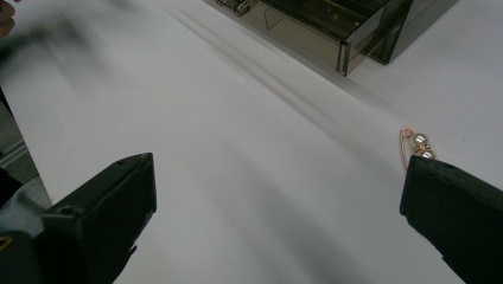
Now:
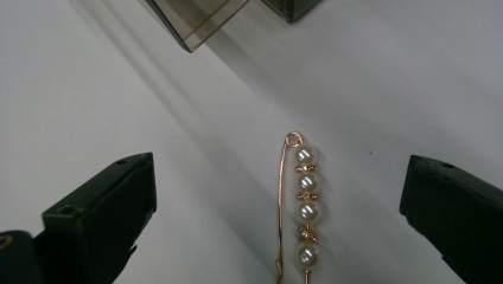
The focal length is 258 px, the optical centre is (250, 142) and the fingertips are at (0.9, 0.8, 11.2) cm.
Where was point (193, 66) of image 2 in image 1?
[324, 95]
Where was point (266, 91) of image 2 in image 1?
[379, 106]
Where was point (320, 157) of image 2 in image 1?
[431, 141]
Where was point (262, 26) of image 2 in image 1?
[365, 68]
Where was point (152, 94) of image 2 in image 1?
[297, 112]
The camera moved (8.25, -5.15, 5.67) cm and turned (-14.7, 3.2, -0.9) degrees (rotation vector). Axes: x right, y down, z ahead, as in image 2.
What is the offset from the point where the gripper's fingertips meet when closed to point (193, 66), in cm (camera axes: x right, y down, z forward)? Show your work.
Match in image 1: (324, 95)
Lens distortion: small
Corrected for the turn = (324, 95) rotated by (14.7, -3.2, 0.9) degrees = (315, 24)
Parallax in x = 315 - 193 = 122 px
Pixels from centre = 315 - 250 = 65 px
Depth = (focal length × move right - pixels from centre × move ahead) / parallax = (258 × 8.25 - 65 × 5.67) / 122 = (2128.5 - 368.55) / 122 = 1759.95 / 122 = 14.4 cm
Right of the camera = (x - centre x) × depth / focal length = (193 - 250) × 14.4 / 258 = -3.2 cm
Down from the camera = (y - centre y) × depth / focal length = (66 - 142) × 14.4 / 258 = -4.2 cm
From the fingertips = (right, down, depth) - fingertips = (-3.2, -4.2, 14.4) - (0.9, 0.8, 11.2) = (-4.1, -5.0, 3.2) cm
Would closing now pinch that exact spot? no
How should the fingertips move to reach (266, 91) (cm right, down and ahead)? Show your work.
Match in image 1: (379, 106)
Lens distortion: small
Corrected for the turn = (379, 106) rotated by (14.7, -3.2, 0.9) degrees = (371, 38)
Parallax in x = 371 - 266 = 105 px
Pixels from centre = 371 - 250 = 121 px
Depth = (focal length × move right - pixels from centre × move ahead) / parallax = (258 × 8.25 - 121 × 5.67) / 105 = (2128.5 - 686.07) / 105 = 1442.43 / 105 = 13.7 cm
Right of the camera = (x - centre x) × depth / focal length = (266 - 250) × 13.7 / 258 = 0.8 cm
Down from the camera = (y - centre y) × depth / focal length = (91 - 142) × 13.7 / 258 = -2.7 cm
From the fingertips = (right, down, depth) - fingertips = (0.8, -2.7, 13.7) - (0.9, 0.8, 11.2) = (-0.1, -3.5, 2.5) cm
Would closing now pinch that exact spot? no
